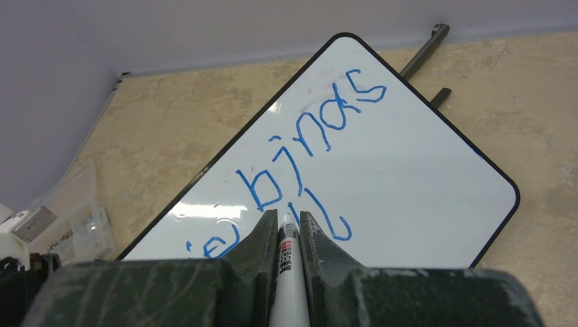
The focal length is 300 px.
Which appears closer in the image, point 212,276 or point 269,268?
point 212,276

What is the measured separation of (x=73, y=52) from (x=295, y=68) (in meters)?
0.603

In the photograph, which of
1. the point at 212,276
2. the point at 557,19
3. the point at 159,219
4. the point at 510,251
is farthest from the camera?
the point at 557,19

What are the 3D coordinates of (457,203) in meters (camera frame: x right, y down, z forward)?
(0.188, 0.041, 0.339)

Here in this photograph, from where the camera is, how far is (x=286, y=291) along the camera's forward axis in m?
0.084

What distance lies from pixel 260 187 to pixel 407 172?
16.8cm

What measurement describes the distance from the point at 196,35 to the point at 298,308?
734 millimetres

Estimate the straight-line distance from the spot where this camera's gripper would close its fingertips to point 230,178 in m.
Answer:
0.180

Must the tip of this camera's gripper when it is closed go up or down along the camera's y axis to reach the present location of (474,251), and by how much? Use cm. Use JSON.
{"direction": "down", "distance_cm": 7.0}

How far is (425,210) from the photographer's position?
0.334m

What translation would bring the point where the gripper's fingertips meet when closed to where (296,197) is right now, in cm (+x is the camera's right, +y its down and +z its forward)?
(0.4, 0.7, 17.2)

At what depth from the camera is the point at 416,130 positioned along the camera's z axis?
0.342 meters

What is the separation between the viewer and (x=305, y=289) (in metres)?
0.089

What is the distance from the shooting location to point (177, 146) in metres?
0.622

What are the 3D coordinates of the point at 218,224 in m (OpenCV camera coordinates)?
(-0.079, 0.059, 0.309)

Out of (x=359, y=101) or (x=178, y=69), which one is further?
(x=178, y=69)

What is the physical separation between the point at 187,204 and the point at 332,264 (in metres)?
0.257

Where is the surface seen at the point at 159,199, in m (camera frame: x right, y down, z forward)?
(-0.261, 0.061, 0.568)

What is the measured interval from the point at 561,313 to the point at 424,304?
0.414 metres

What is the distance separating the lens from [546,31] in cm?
48.3

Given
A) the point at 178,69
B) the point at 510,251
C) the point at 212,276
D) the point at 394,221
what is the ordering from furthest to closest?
the point at 178,69 → the point at 510,251 → the point at 394,221 → the point at 212,276

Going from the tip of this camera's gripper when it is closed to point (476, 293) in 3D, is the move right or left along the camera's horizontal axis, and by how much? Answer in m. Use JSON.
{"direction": "right", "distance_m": 0.023}

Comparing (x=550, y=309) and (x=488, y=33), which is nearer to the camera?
(x=550, y=309)

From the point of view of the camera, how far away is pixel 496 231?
0.341 meters

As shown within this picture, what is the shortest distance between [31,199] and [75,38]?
1.383 ft

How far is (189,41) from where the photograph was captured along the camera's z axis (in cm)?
70.4

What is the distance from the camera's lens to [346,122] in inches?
13.16
